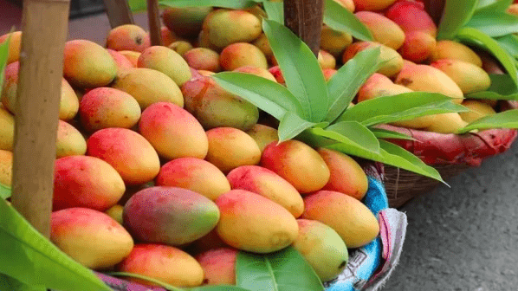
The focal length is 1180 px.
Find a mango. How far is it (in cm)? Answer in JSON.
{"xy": [169, 215], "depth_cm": 125.7}
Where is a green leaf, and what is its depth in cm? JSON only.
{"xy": [24, 248], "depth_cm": 112.3}
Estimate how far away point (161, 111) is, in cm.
141.8
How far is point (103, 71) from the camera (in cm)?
145.8
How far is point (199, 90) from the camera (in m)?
1.518
